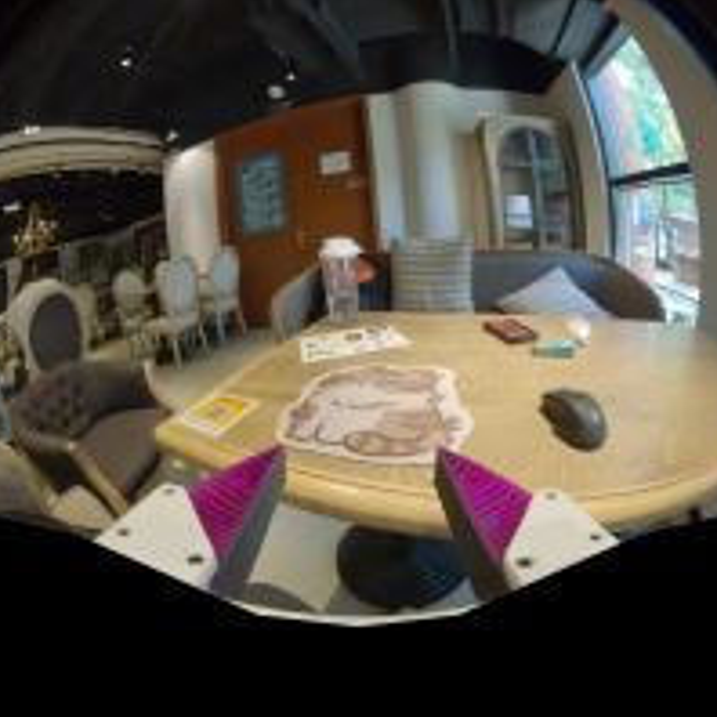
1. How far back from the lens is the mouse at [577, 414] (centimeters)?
28.9 cm.
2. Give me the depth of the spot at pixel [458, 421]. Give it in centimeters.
37.1 cm.
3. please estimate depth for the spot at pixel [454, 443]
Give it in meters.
0.334 m.
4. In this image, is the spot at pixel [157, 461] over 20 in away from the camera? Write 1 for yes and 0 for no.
1
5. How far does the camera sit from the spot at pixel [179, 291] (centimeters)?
250.6 cm.
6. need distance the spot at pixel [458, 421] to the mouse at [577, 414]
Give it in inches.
5.9 in.
